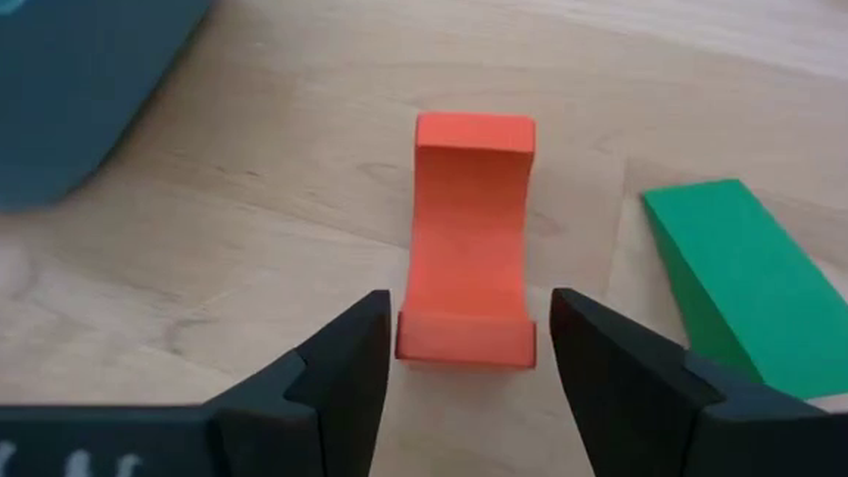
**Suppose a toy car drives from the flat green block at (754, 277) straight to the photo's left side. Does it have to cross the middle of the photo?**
yes

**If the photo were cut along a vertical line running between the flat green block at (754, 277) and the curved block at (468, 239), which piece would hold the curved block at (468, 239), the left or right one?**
left

